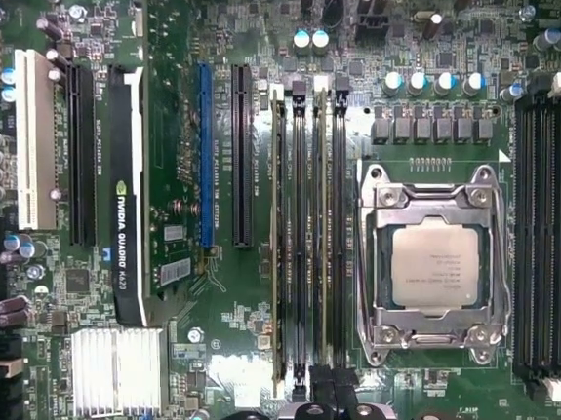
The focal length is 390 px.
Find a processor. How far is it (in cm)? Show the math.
Pixel: (435, 269)
Endpoints: (435, 218), (435, 310)
Apparent size = 310 - 218 = 92 px
True size ≈ 4.6 cm
Distance = focal length × true size / apparent size = 390 × 4.6 / 92 = 19.5 cm
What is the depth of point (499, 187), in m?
0.20
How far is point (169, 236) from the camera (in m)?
0.14
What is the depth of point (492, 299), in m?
0.20
